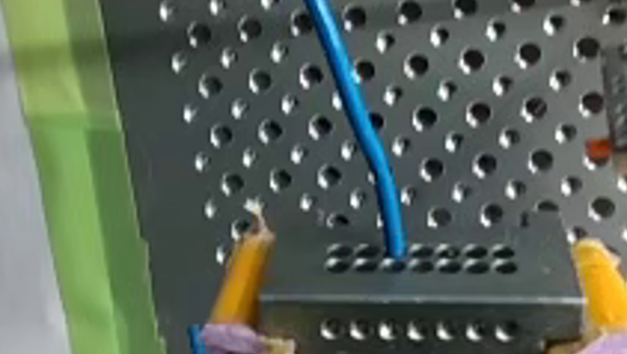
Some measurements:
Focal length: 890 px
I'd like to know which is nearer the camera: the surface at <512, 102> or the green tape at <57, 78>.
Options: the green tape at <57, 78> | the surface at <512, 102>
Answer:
the surface at <512, 102>
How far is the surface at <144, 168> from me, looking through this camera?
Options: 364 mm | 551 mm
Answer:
364 mm
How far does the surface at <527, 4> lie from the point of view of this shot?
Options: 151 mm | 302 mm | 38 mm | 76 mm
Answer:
302 mm
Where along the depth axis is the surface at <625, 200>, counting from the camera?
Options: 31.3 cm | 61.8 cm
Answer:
31.3 cm
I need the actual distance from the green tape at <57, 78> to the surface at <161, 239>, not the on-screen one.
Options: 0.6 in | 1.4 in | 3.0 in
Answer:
3.0 in
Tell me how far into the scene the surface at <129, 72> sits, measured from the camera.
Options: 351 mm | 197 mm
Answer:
351 mm
